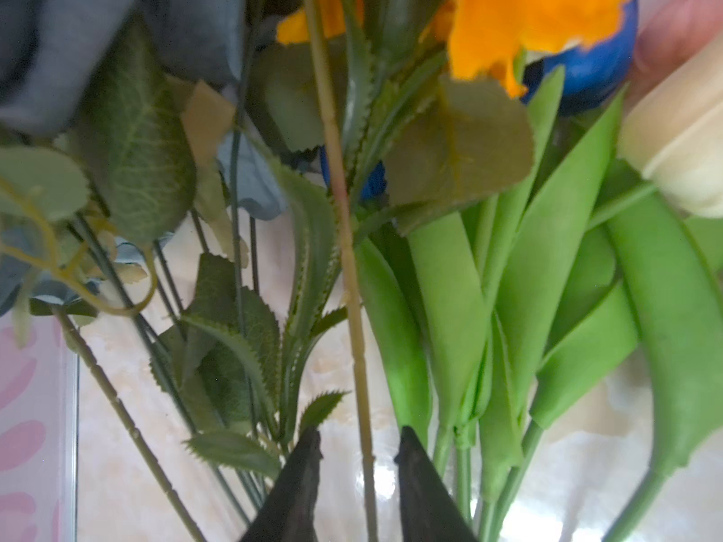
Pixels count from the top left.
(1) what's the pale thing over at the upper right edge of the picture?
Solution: it's a cream-colored artificial flower that looks like a tulip.
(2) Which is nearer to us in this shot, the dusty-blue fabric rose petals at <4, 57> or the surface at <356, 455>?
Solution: The dusty-blue fabric rose petals at <4, 57>
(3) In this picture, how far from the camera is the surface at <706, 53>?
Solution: 66mm
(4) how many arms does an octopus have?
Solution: an octopus has eight arms.
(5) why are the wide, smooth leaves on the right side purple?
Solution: they aren't purple, those leaves are bright green.
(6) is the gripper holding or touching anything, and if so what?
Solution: maybe a thin brown stem between its jaws
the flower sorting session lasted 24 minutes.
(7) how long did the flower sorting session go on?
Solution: 24 minutes
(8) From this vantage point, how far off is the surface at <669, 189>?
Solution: 74mm
